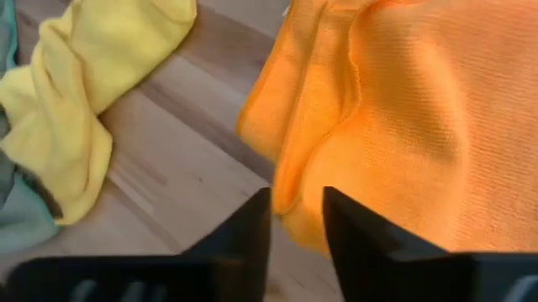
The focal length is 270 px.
Question: Would the test x > width / 2 evaluate to true for the orange microfiber towel located at (389, 116)?
Answer: yes

Question: Suppose the planner mirrors the frame horizontally. Which side, left or right, holds the yellow towel located at (103, 45)?
Answer: right

